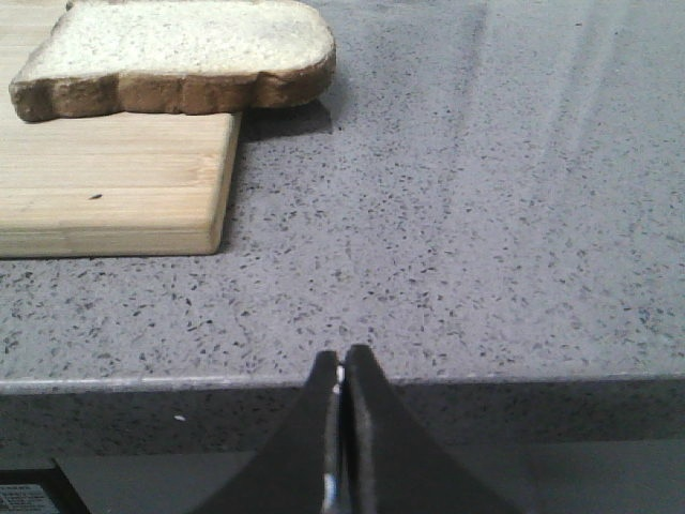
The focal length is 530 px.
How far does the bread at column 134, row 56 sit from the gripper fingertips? Close to 7.6 in.
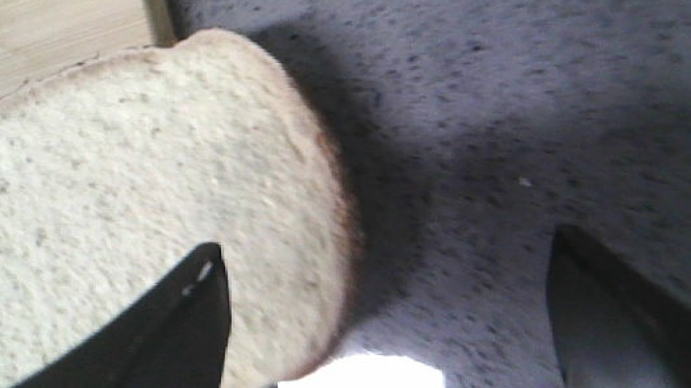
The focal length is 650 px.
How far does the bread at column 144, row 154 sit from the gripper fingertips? Close to 3.8 in.
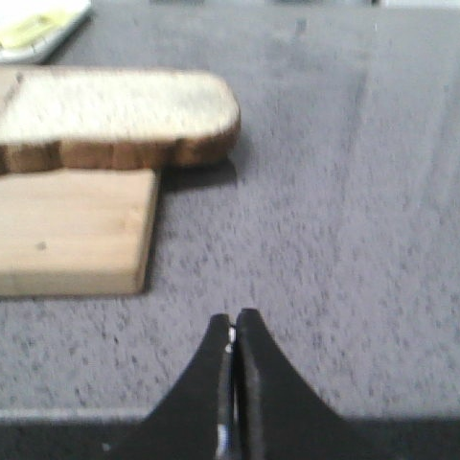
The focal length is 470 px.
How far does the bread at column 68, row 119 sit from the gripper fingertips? Close to 7.6 in.
